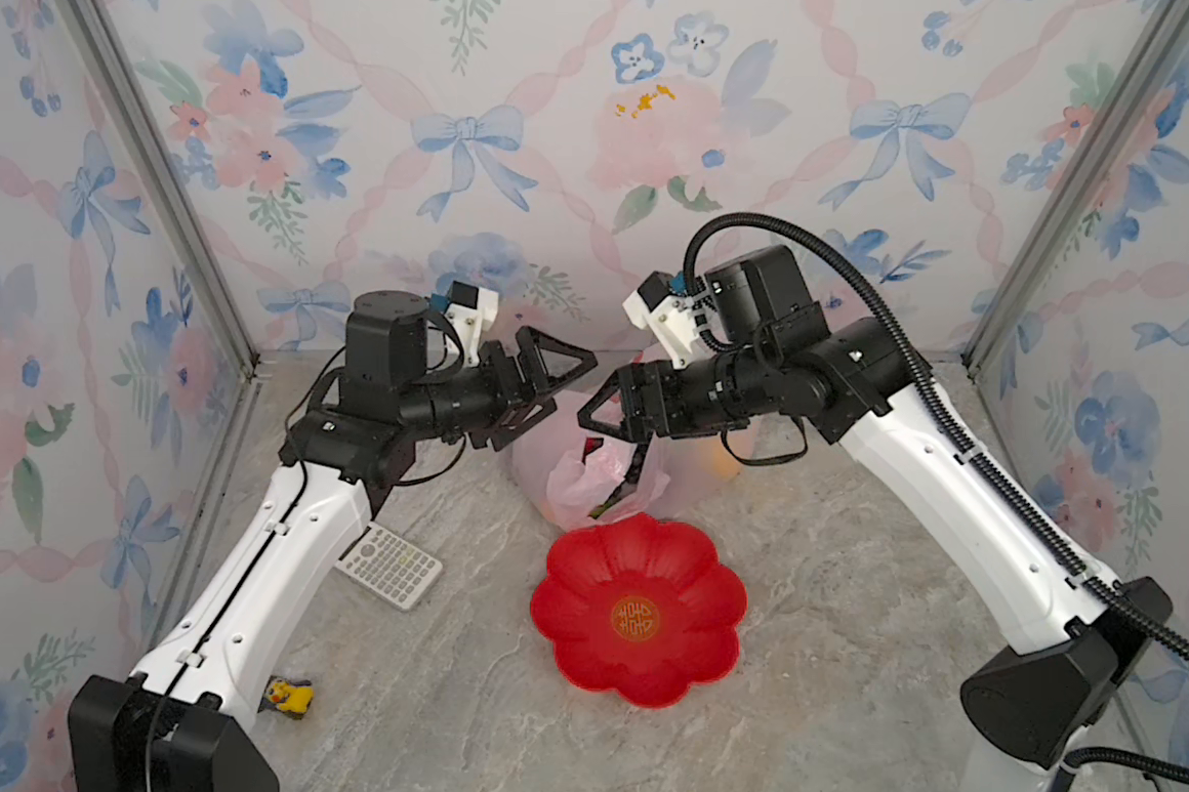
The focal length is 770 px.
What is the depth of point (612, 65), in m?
0.937
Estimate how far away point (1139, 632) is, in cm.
44.1
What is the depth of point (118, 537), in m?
0.931
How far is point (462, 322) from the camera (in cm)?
71.3
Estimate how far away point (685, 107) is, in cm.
96.9
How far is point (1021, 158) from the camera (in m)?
1.026
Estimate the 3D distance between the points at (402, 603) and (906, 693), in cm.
61.5
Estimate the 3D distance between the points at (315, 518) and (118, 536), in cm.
56.7
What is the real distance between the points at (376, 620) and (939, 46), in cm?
97.8
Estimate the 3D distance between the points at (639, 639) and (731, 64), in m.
0.714
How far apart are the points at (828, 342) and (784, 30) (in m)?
0.560
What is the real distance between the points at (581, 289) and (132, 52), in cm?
65.0
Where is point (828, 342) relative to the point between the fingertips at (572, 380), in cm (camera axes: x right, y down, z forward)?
17.8, -1.2, -20.5
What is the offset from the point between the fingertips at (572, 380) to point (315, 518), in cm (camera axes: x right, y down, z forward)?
-17.4, 10.9, -22.7
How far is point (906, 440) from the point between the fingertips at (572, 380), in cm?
32.8
